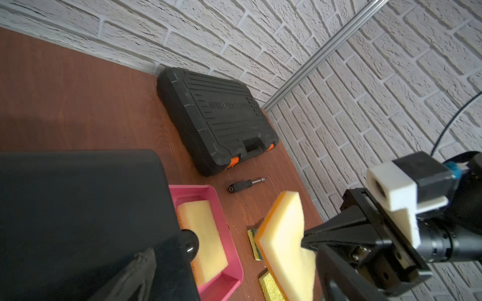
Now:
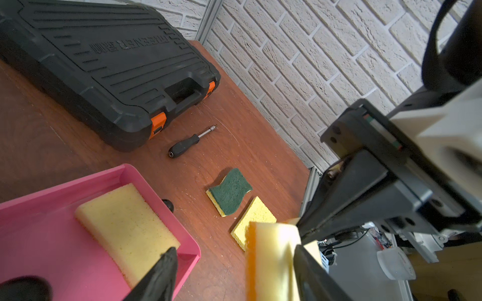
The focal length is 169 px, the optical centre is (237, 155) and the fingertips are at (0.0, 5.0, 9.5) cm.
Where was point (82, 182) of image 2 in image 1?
[185, 188]
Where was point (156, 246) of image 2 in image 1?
[215, 256]
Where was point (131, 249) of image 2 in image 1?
[202, 249]
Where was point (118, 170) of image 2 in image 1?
[204, 188]
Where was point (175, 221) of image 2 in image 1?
[230, 241]
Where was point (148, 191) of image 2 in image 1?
[218, 211]
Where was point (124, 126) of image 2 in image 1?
[215, 159]
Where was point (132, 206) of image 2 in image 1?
[206, 218]
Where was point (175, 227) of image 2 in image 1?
[228, 247]
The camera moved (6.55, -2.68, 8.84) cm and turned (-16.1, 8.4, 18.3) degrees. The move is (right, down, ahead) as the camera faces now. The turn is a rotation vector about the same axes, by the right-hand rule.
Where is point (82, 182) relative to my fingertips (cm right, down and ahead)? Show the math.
In image 1: (185, 188)
Lens distortion: small
Without the rotation = (185, 188) rotated by (16.1, -8.4, -18.3) degrees = (165, 160)
Disparity in x = 165 - 82 = 83 px
Pixels from centre = 165 - 237 = -72 px
Depth = (focal length × move right - pixels from centre × move ahead) / disparity = (169 × 6.55 - (-72) × 8.84) / 83 = (1106.95 - (-636.48)) / 83 = 1743.43 / 83 = 21.0 cm
Right of the camera ≈ -19.3 cm
Down from the camera ≈ 3.2 cm
From the fingertips = (right, down, depth) - fingertips = (-19.3, 3.2, 21.0) - (0.0, 5.0, 9.5) = (-19.3, -1.8, 11.5) cm
Between the fingers? no
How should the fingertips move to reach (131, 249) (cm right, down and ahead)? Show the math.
In image 1: (202, 249)
Lens distortion: small
Without the rotation = (202, 249) rotated by (16.1, -8.4, -18.3) degrees = (203, 205)
Disparity in x = 203 - 131 = 72 px
Pixels from centre = 203 - 237 = -34 px
Depth = (focal length × move right - pixels from centre × move ahead) / disparity = (169 × 6.55 - (-34) × 8.84) / 72 = (1106.95 - (-300.56)) / 72 = 1407.51 / 72 = 19.5 cm
Right of the camera ≈ -12.2 cm
Down from the camera ≈ 10.2 cm
From the fingertips = (right, down, depth) - fingertips = (-12.2, 10.2, 19.5) - (0.0, 5.0, 9.5) = (-12.2, 5.2, 10.0) cm
Between the fingers? no
